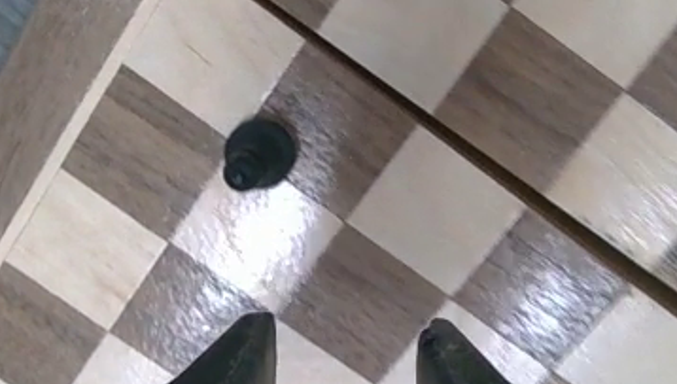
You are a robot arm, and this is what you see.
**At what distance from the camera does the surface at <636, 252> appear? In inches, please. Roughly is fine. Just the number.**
7

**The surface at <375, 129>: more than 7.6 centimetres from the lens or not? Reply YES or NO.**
YES

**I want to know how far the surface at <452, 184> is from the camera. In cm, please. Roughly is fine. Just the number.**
18

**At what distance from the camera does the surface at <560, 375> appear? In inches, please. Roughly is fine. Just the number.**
8

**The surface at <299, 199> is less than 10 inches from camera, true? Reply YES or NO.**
YES

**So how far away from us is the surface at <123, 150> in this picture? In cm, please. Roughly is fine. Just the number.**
19

